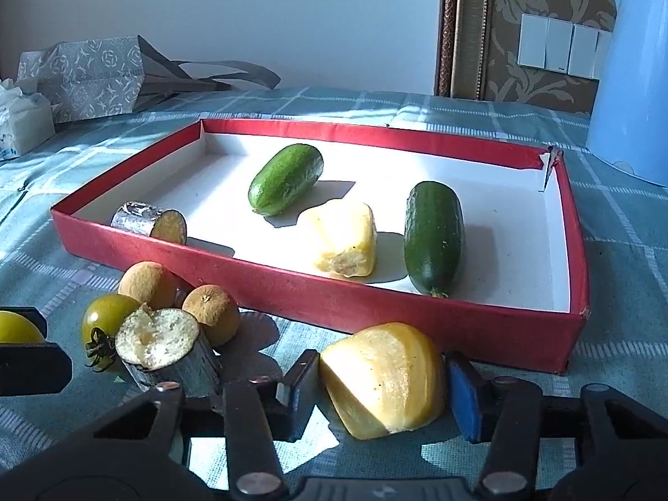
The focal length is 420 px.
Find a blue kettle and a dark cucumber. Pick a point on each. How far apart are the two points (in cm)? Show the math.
Blue kettle: at (656, 127), depth ≈ 34.8 cm
Dark cucumber: at (434, 223), depth ≈ 21.2 cm
Difference in the image plane ≈ 27.8 cm
Depth difference = 34.8 − 21.2 = 13.6 cm
Distance = √(difference in the image plane² + depth difference²) = √(27.8² + 13.6²) = 30.9 cm
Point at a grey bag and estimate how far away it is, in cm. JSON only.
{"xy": [116, 76], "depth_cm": 48.0}
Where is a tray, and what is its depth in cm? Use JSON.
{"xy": [210, 154], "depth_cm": 35.9}
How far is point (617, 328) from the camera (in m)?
0.19
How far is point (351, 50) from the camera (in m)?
0.68
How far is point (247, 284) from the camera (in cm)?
18.1
